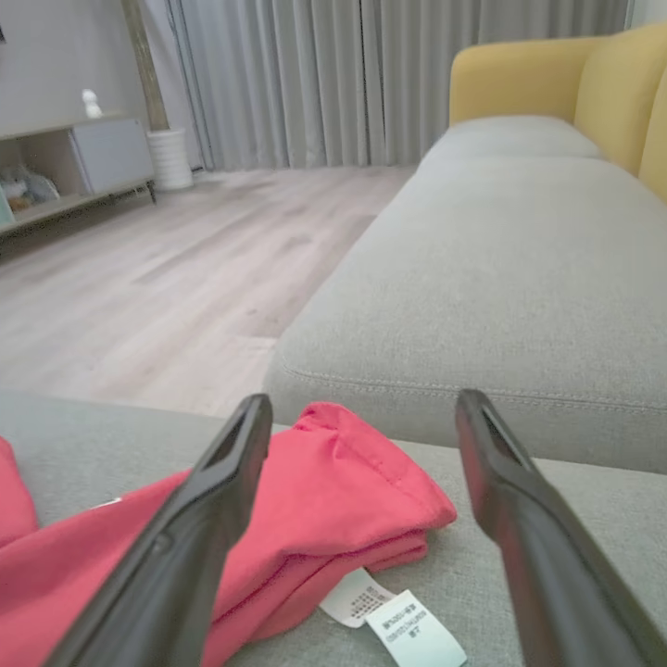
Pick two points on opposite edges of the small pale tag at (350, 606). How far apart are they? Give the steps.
True size ≈ 2.3 cm
Edge pixels: (337, 621), (374, 581)
Size in pixels = √((374 − 337)² + (621 − 581)²) = 54 px
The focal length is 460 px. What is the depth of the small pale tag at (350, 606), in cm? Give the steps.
Distance = focal length × true size / size in pixels = 460 × 2.3 / 54 = 19.6 cm
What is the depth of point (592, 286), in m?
0.491
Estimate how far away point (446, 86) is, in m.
2.975
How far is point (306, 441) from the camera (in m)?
0.273
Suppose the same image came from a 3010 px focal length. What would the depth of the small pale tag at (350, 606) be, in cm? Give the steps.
Distance = focal length × true size / size in pixels = 3010 × 2.3 / 54 = 128.2 cm
